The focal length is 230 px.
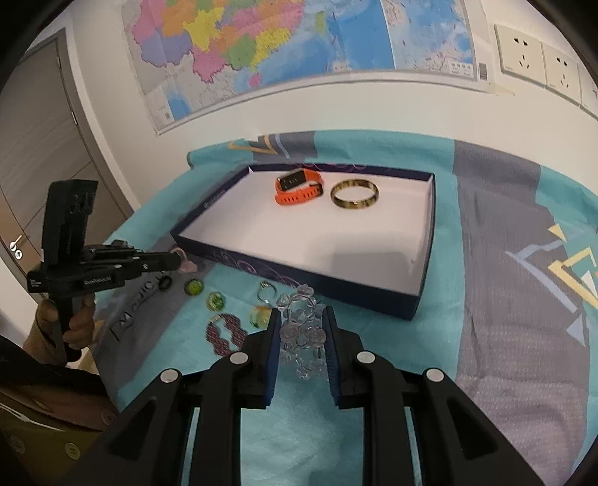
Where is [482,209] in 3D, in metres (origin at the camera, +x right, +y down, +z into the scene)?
(0.222, -0.060, 0.209)

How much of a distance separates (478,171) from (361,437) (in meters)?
0.388

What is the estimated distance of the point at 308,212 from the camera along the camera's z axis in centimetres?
27.5

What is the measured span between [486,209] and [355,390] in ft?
0.898

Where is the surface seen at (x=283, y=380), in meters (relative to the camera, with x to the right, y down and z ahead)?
(-0.012, 0.086, 0.146)

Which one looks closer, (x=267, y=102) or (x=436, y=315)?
(x=436, y=315)

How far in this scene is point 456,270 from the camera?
0.560 feet

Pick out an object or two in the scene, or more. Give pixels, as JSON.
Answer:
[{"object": "clear bead bracelet", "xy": [301, 331]}]

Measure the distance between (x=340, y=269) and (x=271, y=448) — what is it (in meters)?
0.158

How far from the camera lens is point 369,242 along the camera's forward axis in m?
0.220

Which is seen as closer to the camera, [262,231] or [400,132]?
[262,231]

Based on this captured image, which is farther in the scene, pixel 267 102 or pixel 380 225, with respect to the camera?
pixel 267 102

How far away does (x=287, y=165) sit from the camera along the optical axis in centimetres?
33.3

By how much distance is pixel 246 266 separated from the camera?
0.221m

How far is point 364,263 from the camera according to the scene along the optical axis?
20.3 centimetres

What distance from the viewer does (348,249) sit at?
0.220 metres

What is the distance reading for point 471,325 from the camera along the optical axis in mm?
133

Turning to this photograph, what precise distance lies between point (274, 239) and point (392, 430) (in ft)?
0.749
